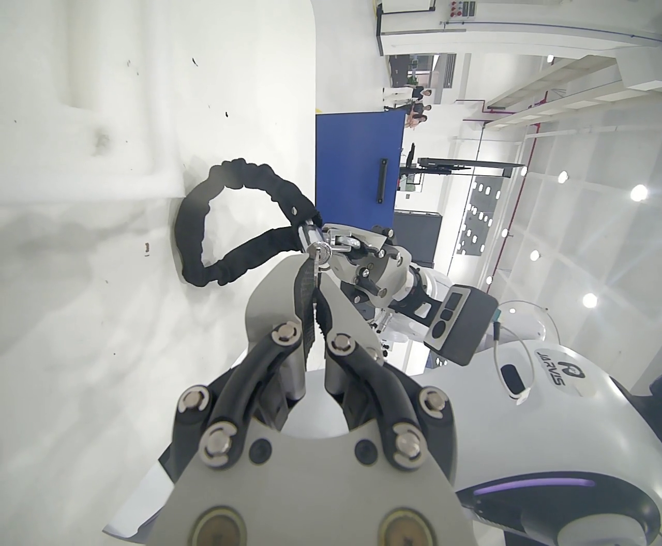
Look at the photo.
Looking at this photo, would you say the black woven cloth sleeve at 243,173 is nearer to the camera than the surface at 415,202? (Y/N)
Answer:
Y
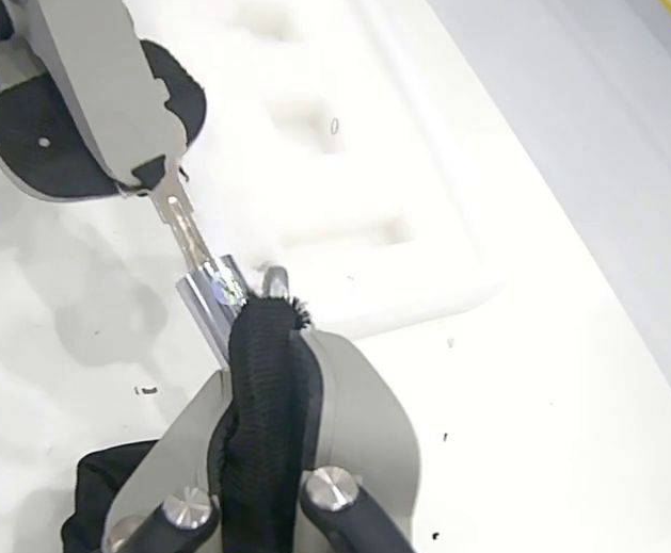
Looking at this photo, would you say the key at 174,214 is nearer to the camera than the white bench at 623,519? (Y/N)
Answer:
Y
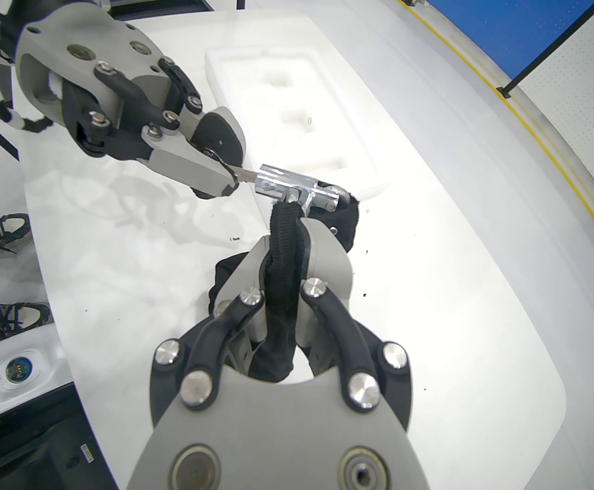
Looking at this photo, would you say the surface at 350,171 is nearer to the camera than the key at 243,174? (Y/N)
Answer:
N
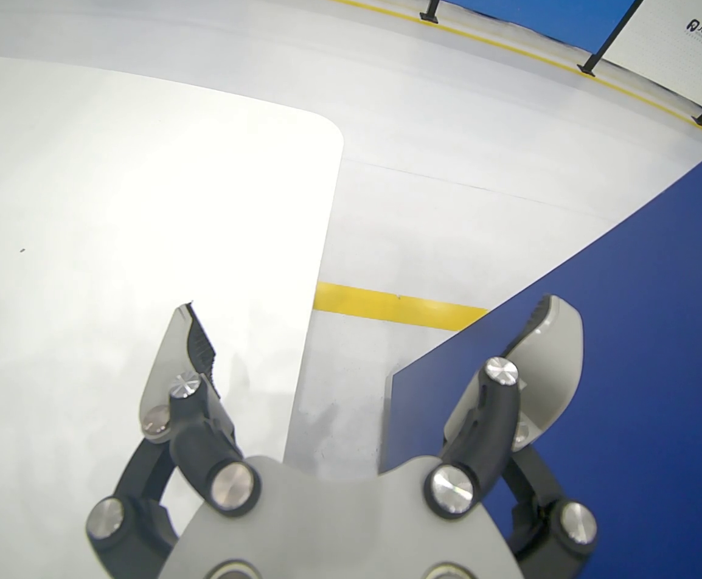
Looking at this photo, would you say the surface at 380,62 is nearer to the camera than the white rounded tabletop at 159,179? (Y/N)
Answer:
N
